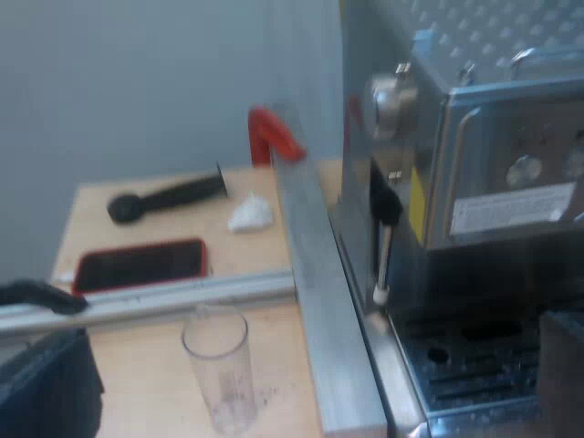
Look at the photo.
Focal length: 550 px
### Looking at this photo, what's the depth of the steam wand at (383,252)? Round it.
Around 0.46 m

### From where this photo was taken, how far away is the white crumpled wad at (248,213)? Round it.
Around 0.69 m

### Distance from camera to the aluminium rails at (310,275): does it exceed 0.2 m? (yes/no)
Yes

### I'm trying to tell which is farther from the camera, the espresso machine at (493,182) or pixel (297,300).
Pixel (297,300)

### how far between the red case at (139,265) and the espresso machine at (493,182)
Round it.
Around 0.45 m

